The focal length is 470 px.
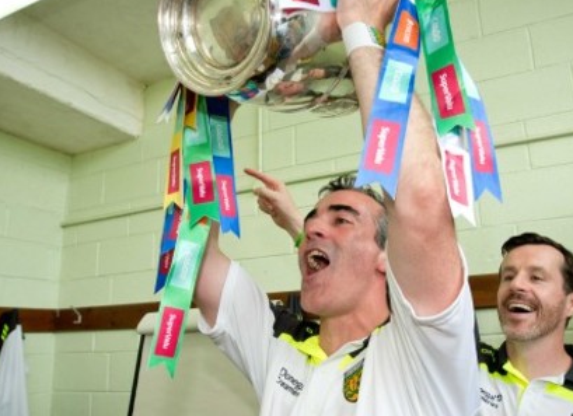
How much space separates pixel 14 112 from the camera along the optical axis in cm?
284

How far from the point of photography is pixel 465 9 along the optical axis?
2114 millimetres

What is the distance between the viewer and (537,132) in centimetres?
183

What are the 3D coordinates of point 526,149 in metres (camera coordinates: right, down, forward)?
(0.97, -0.24, 1.85)

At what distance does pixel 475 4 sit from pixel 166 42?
166 cm

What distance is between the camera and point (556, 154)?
1.79 metres

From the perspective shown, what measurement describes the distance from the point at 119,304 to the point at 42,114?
1195 mm

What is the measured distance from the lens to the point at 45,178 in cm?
325

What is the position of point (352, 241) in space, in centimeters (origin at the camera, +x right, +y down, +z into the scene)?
(18, 9, 129)

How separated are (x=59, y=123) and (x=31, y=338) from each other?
52.0 inches

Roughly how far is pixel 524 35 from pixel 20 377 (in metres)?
3.13

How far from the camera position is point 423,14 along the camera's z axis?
81 centimetres

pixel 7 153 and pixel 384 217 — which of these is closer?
pixel 384 217

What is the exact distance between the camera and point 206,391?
1966mm

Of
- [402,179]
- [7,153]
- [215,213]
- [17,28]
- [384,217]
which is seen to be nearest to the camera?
[402,179]

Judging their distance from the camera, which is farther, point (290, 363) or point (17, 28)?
point (17, 28)

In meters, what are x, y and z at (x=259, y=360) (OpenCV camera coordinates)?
(-0.07, 0.42, 1.28)

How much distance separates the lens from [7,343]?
2741mm

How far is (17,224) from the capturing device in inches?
120

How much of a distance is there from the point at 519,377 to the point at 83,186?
2.90m

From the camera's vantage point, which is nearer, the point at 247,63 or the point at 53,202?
the point at 247,63

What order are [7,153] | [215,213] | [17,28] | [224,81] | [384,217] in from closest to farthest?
[224,81], [215,213], [384,217], [17,28], [7,153]

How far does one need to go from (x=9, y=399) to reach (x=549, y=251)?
9.31 feet
